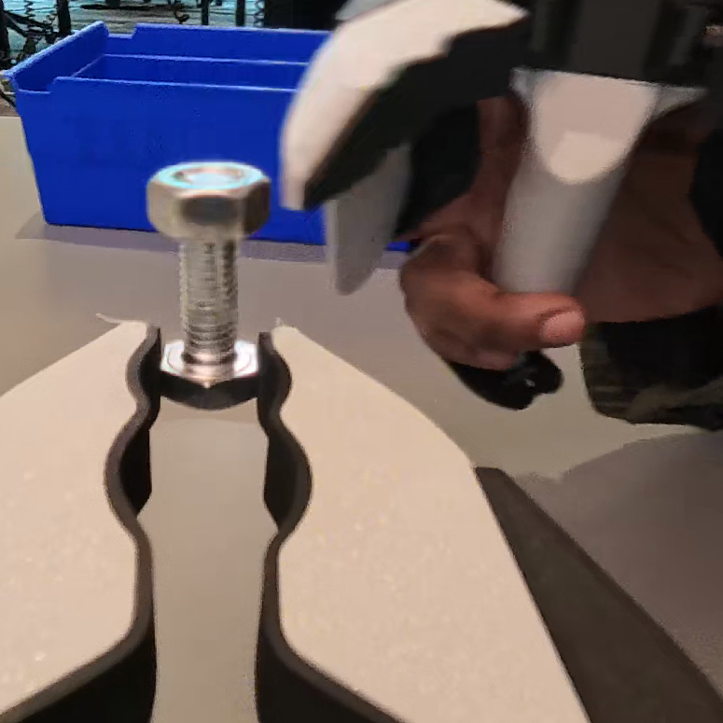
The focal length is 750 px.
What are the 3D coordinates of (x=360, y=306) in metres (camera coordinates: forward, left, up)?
(0.449, 0.007, 0.031)

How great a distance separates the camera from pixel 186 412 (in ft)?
1.115

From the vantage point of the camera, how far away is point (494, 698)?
2.75 inches

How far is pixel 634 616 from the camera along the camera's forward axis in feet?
0.267

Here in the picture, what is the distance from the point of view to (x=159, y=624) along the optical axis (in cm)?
23.8

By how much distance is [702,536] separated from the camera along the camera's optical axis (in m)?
0.318

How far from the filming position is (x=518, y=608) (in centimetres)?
8.0

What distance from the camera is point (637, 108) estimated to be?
0.642 ft

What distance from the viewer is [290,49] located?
2.090 ft

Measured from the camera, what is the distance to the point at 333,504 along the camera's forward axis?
0.290 feet
